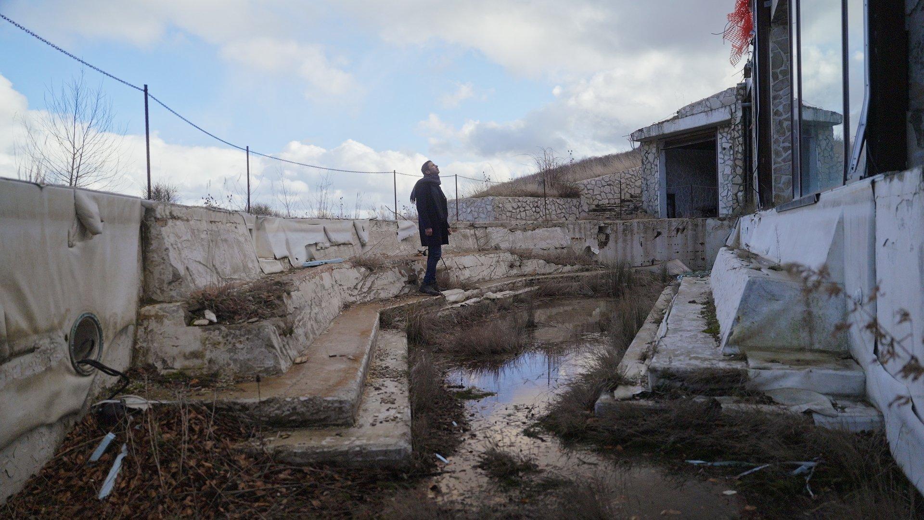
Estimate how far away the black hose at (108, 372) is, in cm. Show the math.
Opposite edges: (84, 358), (114, 396)
Actual span ≈ 25.2 cm
Span in the image = √((114 - 84)² + (396 - 358)²) = 48 px
Focal length ≈ 560 px
Depth = focal length × actual span / span in the image = 560 × 25.2 / 48 = 294.0 cm
